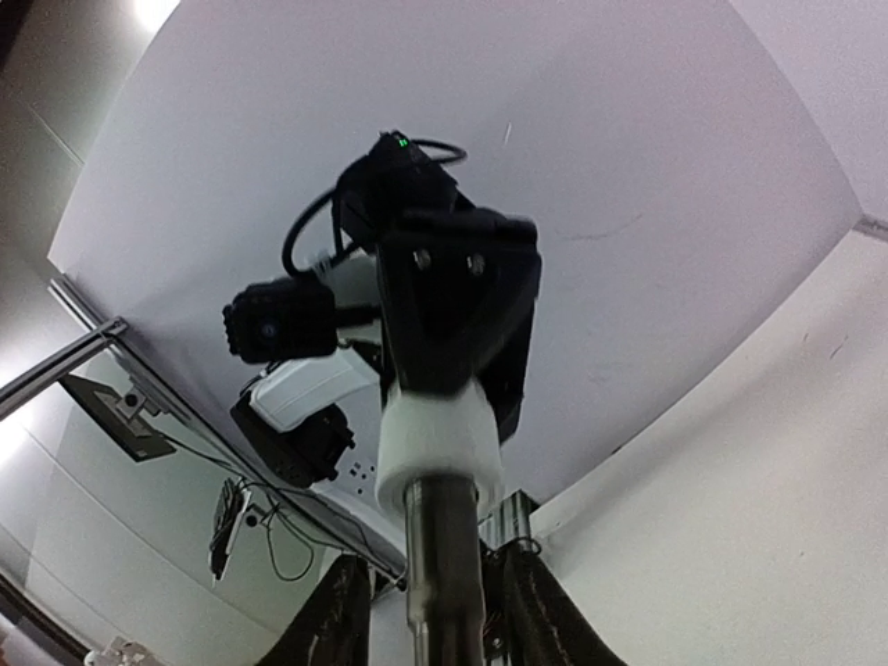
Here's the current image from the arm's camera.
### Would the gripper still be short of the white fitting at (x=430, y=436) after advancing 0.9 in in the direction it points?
yes

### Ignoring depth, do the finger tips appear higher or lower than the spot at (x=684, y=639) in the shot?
higher

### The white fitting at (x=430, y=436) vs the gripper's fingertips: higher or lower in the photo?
higher

